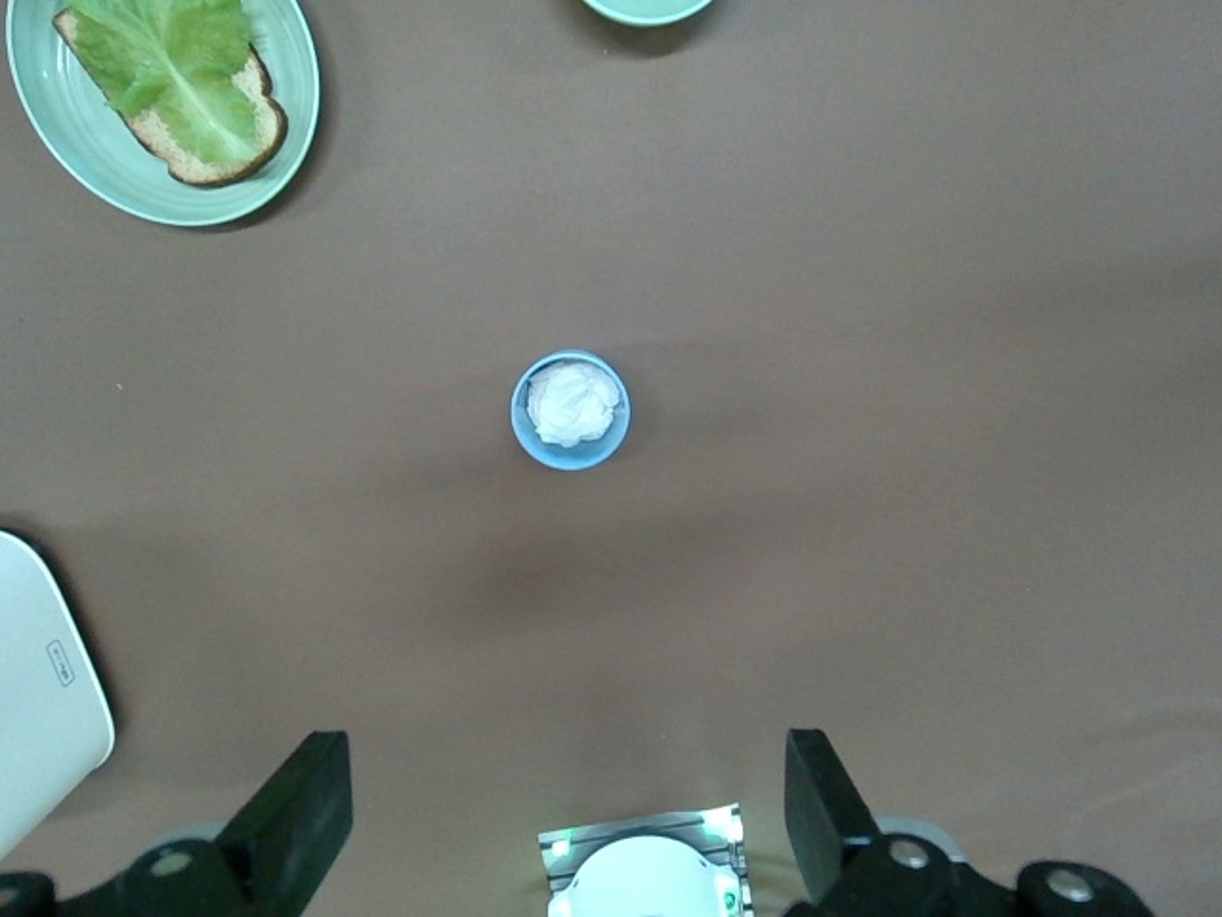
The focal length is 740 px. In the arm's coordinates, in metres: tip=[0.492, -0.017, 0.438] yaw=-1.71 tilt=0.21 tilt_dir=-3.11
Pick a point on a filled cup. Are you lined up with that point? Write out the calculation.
Filled cup: pixel (569, 407)
Where the gripper would land: (581, 396)
Gap right in the image ≈ -0.008 m
Gap up in the image ≈ -0.008 m
Image right, in the arm's axes = (cos(yaw), sin(yaw)) = (cos(-1.71), sin(-1.71)) = (-0.139, -0.990)
Image up, in the arm's axes = (-sin(yaw), cos(yaw)) = (0.990, -0.139)
Move = gap right × image right + gap up × image up = -0.008 × (-0.139, -0.990) + (-0.008) × (0.990, -0.139) = (-0.007, 0.009) m
New position = tip + move = (0.492, -0.017) + (-0.007, 0.009) = (0.485, -0.008) m
Length of the move = √((-0.007)² + 0.009²) = 0.011 m
Lined up (within 0.02 m)? 0.011 < 0.02, so yes
